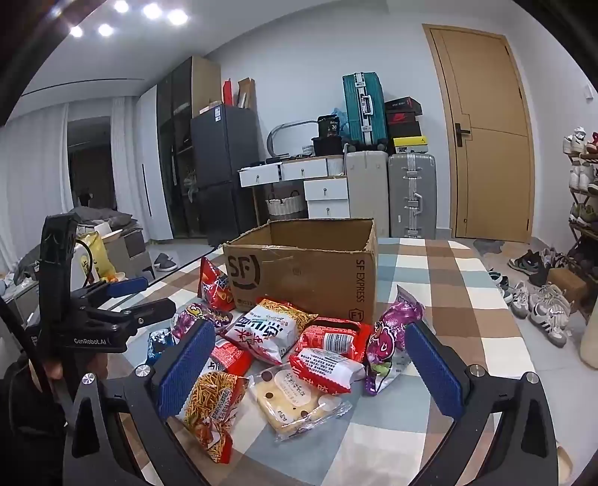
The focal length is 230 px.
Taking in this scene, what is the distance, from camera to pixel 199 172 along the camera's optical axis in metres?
2.160

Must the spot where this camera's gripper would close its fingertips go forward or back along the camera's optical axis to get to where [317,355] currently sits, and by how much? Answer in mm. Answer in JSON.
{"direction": "forward", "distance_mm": 46}

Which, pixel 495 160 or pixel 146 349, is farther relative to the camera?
pixel 495 160

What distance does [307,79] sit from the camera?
184.9 centimetres

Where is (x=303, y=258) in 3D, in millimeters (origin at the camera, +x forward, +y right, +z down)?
(253, -8, 0)

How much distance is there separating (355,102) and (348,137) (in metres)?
0.302

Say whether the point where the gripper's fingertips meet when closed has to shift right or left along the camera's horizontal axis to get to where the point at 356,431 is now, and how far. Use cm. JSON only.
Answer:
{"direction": "right", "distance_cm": 3.6}

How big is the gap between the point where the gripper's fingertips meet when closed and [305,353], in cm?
6.5

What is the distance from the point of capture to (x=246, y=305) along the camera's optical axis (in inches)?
12.38

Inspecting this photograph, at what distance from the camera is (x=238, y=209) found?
2.136m

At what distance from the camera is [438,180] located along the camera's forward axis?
71.94 inches

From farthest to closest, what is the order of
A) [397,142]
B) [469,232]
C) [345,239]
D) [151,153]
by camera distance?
[151,153]
[469,232]
[397,142]
[345,239]

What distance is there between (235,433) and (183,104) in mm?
3047

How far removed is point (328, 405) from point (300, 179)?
1808 millimetres

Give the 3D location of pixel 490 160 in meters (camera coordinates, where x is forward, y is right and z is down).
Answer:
(1.533, 1.726, -0.940)

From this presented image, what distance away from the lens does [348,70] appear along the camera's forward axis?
168.1 cm

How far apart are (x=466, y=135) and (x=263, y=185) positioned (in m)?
2.088

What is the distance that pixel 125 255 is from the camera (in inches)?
42.69

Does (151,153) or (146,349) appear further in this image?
(151,153)

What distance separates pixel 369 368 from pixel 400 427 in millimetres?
63

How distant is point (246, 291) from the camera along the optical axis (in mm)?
303

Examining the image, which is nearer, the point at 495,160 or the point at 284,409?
the point at 284,409

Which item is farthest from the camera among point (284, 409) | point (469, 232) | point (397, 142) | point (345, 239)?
point (469, 232)

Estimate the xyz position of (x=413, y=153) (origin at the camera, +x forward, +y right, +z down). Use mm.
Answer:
(1410, 746, -761)

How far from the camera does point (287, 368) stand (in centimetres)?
19.8

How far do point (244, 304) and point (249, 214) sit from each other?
6.691 ft

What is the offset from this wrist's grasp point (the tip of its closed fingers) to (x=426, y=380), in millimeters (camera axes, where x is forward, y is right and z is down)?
(-52, 47, 14)
